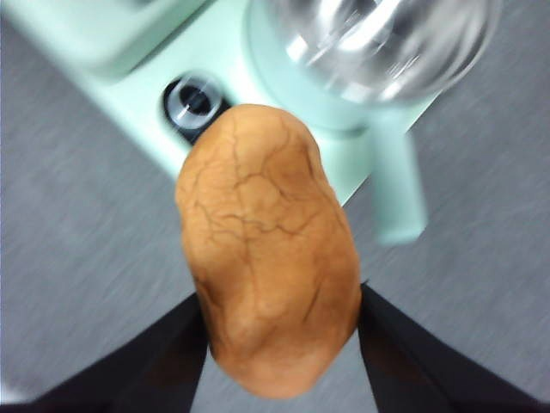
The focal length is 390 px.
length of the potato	3.3 inches
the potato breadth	1.8 inches
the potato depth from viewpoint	4.1 inches
